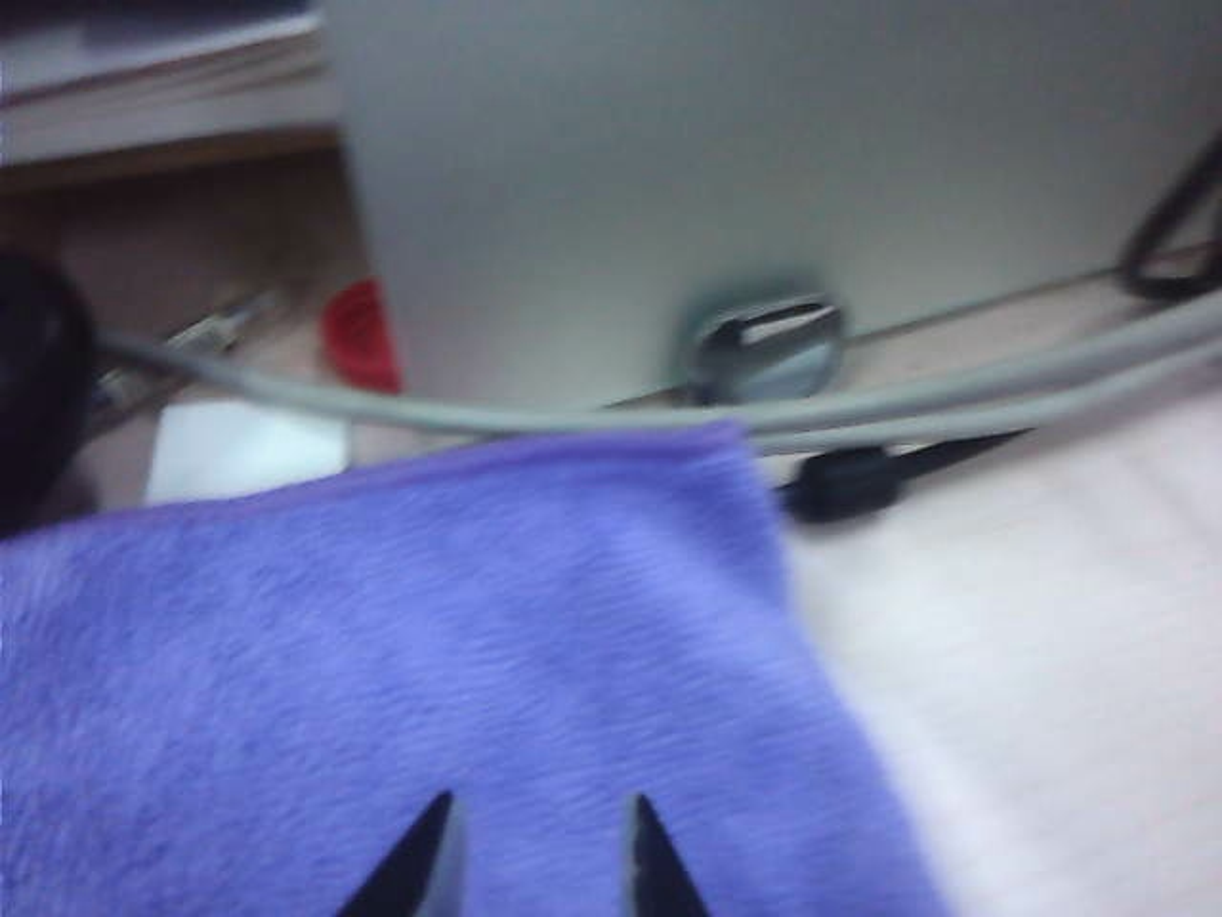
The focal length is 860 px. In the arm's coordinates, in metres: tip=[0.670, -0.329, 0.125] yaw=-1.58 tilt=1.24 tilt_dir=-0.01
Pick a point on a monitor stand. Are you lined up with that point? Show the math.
Monitor stand: at (764, 191)
Going straight down, the gripper lands at: (553, 909)
Error right in the image ~ 0.035 m
Error up in the image ~ 0.125 m
Image right, in the arm's axes = (cos(yaw), sin(yaw)) = (cos(-1.58), sin(-1.58)) = (-0.009, -1.000)
Image up, in the arm's axes = (-sin(yaw), cos(yaw)) = (1.000, -0.009)
Move = error right * image right + error up * image up = 0.035 * (-0.009, -1.000) + 0.125 * (1.000, -0.009) = (0.125, -0.036) m
New position = tip + move = (0.670, -0.329) + (0.125, -0.036) = (0.795, -0.365) m
Distance to move = sqrt(0.125**2 + (-0.036)**2) = 0.130 m
Lined up (within 0.02 m)? 0.130 >= 0.02, so no
